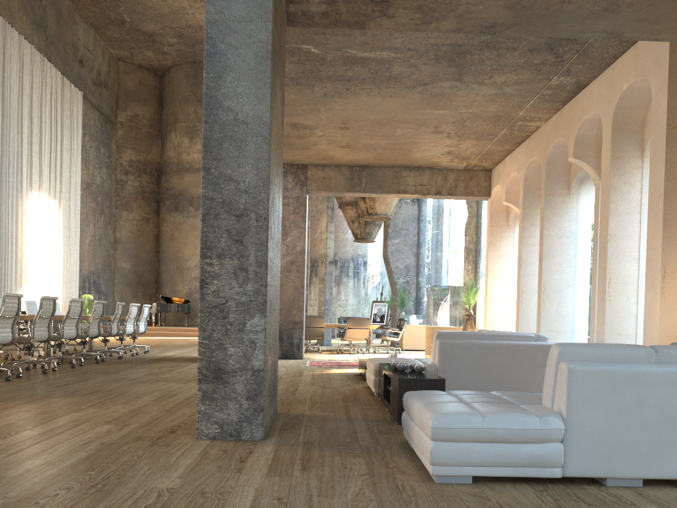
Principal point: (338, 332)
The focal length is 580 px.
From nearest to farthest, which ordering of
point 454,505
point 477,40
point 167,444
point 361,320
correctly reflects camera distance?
1. point 454,505
2. point 167,444
3. point 477,40
4. point 361,320

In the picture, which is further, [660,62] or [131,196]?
[131,196]

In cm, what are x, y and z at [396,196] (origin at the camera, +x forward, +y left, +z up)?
(1172, -117, 274)

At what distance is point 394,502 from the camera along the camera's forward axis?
2605 millimetres

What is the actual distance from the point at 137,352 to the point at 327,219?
7981 millimetres

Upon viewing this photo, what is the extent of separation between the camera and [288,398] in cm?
589

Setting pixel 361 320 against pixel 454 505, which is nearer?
pixel 454 505

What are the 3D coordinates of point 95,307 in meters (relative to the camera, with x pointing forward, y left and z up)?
(9.33, 3.90, 0.40)

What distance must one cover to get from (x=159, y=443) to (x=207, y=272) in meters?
1.14

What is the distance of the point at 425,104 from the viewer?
8117 mm

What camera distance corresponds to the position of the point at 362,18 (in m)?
4.72

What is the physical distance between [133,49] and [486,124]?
785 inches

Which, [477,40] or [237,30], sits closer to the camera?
[237,30]

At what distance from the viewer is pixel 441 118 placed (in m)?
8.68

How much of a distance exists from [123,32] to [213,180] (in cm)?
2246

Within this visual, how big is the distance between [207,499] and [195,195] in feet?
77.9

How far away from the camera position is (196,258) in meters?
24.8

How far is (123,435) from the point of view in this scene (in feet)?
12.7

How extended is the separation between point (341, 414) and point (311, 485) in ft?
7.10

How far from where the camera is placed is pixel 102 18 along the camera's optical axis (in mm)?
21212

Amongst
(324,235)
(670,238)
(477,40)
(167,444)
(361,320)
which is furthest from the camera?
(324,235)

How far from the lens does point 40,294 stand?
1798 centimetres

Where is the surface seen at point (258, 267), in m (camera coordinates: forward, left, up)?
(3.82, 0.52, 0.43)
